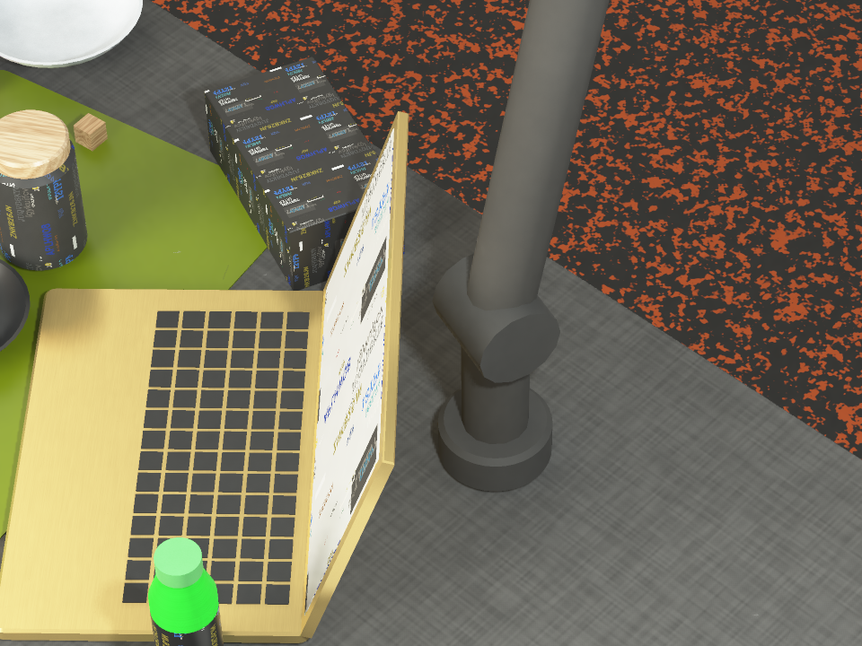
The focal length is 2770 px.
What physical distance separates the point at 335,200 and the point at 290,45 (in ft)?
4.937

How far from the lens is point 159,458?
192.6 cm

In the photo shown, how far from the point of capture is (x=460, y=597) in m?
1.860

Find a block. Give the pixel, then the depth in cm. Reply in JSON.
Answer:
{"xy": [90, 132], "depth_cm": 214.0}

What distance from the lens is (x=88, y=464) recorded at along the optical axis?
1924 mm

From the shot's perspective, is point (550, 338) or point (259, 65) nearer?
point (550, 338)

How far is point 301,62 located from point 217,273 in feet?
0.604

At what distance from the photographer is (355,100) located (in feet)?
11.254

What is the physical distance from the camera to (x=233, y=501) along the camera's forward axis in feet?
6.230

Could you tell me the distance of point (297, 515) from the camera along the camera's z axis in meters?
1.892

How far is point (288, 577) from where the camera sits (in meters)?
1.855

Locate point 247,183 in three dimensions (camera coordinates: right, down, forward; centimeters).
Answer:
(-13.7, -10.5, 207.2)

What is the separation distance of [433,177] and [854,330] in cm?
54.4

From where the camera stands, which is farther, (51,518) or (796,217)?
(796,217)

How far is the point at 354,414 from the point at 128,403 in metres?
0.224

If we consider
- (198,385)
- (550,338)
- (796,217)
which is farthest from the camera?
(796,217)

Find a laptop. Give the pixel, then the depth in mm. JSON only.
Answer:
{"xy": [209, 440], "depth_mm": 1936}

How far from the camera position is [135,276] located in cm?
206.0

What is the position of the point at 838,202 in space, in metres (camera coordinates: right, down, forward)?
(0.486, -0.144, 3.302)
